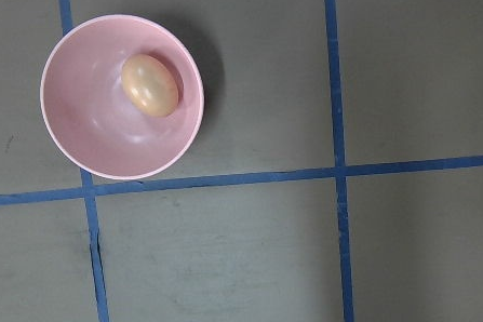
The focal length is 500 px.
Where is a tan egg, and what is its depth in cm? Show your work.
Pixel: (148, 84)
Opposite edges: (127, 59), (172, 112)
Size in the image = √((172 − 127)² + (112 − 59)²) = 70 px
Actual size ≈ 5.9 cm
Distance from the camera = focal length × actual size ÷ size in the image = 500 × 5.9 ÷ 70 = 42.1 cm
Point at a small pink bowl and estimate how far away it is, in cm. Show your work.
Pixel: (95, 125)
Opposite edges: (121, 15), (121, 178)
Size in the image = 178 − 15 = 163 px
Actual size ≈ 13.4 cm
Distance from the camera = focal length × actual size ÷ size in the image = 500 × 13.4 ÷ 163 = 41.1 cm
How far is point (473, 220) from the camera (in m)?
0.479
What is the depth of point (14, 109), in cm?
47.1
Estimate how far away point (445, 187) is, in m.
0.475
